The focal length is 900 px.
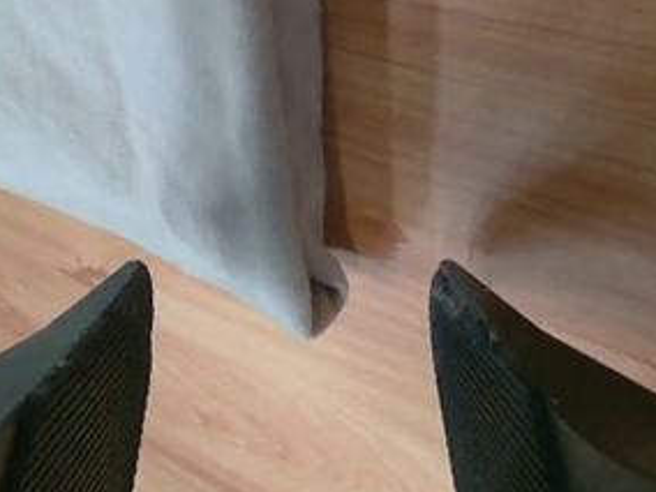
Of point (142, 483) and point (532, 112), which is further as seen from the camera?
point (142, 483)

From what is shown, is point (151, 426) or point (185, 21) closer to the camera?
point (185, 21)

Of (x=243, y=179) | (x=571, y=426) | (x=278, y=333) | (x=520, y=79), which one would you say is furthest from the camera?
(x=278, y=333)

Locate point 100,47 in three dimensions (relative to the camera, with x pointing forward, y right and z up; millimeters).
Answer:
(151, -39, 34)

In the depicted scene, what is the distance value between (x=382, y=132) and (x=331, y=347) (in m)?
0.07

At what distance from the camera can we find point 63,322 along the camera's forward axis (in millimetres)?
113

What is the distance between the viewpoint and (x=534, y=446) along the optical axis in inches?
3.37

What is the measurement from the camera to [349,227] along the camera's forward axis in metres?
0.17

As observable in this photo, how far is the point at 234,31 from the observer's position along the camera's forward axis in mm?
128

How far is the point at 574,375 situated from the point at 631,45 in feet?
0.14

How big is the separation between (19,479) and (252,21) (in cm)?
7.3

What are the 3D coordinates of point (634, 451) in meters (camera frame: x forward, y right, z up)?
(0.075, 0.025, -0.017)

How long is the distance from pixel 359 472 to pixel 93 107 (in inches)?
4.53

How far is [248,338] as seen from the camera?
0.21 meters

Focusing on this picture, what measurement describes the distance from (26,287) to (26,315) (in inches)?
0.69

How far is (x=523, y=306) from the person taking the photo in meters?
0.15

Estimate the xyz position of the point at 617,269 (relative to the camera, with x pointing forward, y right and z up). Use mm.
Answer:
(138, 44, -3)

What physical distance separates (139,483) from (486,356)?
9.83 inches

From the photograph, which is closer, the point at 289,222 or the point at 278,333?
the point at 289,222

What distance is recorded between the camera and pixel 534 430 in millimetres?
86

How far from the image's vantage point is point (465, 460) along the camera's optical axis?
0.12 meters

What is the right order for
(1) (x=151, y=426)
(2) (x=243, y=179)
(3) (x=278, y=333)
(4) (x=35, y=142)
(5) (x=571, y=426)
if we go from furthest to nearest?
(1) (x=151, y=426) > (3) (x=278, y=333) > (4) (x=35, y=142) > (2) (x=243, y=179) > (5) (x=571, y=426)

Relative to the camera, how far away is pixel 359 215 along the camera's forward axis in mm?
164
